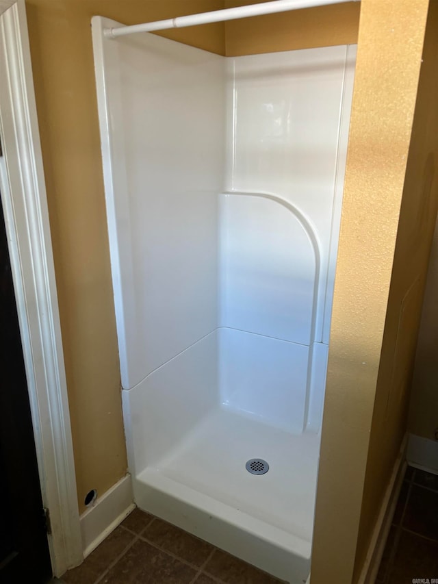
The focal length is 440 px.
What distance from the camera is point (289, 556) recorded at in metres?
1.43

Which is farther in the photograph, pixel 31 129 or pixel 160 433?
pixel 160 433

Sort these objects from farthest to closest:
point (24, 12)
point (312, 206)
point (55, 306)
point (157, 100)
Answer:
point (312, 206), point (157, 100), point (55, 306), point (24, 12)

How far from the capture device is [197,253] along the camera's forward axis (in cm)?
189

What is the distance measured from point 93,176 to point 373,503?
1.32 meters

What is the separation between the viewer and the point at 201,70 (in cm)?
171

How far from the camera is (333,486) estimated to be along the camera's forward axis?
108cm

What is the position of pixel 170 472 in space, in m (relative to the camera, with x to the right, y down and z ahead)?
(-0.20, 0.74, 1.81)

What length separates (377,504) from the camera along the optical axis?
4.77 feet

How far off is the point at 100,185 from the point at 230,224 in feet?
2.42

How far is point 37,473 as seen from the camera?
139cm

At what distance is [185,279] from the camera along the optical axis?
1.84 meters

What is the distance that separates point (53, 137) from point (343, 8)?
1.16 meters

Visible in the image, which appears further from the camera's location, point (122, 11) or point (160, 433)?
point (160, 433)

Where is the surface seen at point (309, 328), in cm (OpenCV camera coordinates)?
(40, 16, 194)

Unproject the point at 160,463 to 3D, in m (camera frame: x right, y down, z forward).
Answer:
(-0.25, 0.72, 1.83)

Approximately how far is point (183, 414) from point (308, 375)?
60 centimetres

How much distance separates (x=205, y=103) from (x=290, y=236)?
0.65m

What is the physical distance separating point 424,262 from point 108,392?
1.24m

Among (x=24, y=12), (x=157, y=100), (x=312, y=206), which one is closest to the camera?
(x=24, y=12)

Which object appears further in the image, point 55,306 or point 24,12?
point 55,306

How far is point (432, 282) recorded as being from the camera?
1800 millimetres

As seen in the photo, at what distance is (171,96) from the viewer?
5.23 feet
